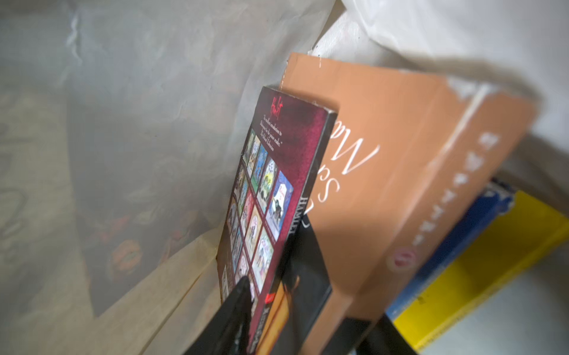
The camera sees the dark red book seen at (276, 185) at a depth of 0.11 m.
The orange book seen at (384, 153) appears at a camera distance of 0.05 m.
In this image, the depth of pixel (444, 289) is roughly 0.11 m.
